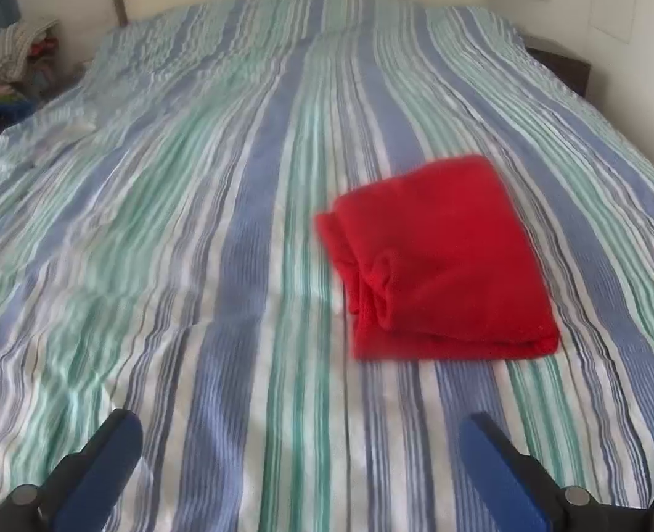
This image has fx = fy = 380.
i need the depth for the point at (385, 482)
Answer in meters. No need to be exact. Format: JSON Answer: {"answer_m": 0.23}
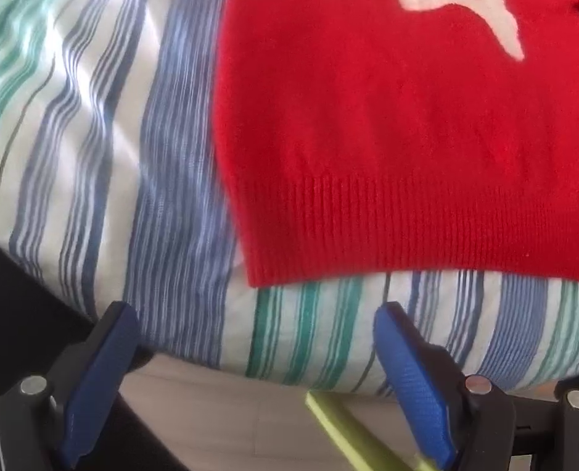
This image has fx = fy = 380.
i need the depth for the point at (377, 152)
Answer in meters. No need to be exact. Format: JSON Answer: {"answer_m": 0.19}
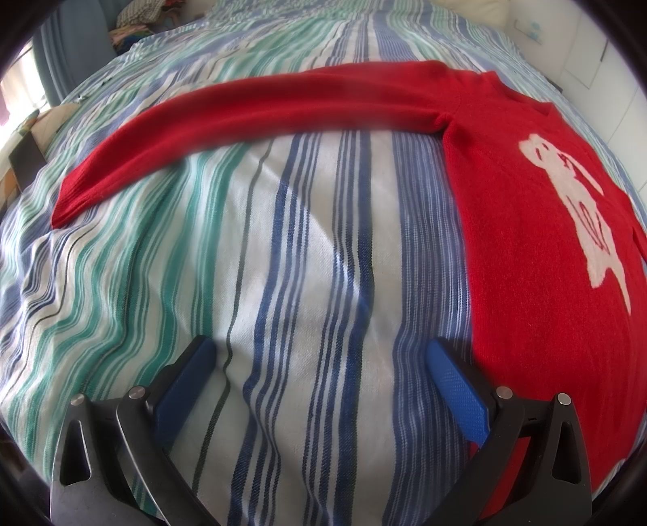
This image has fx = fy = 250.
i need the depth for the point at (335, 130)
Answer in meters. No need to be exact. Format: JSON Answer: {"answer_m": 0.14}
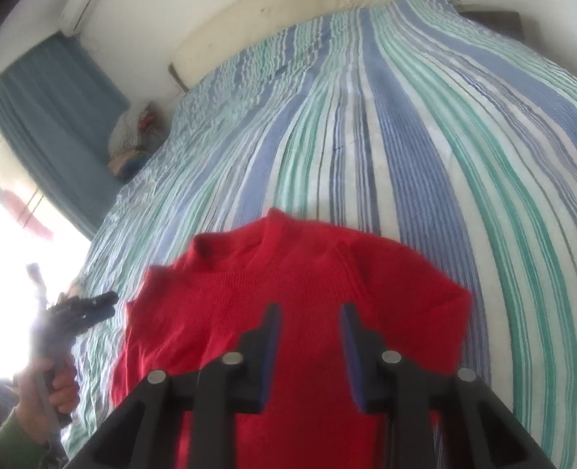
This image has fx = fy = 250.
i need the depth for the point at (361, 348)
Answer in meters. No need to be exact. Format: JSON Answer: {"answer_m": 0.08}
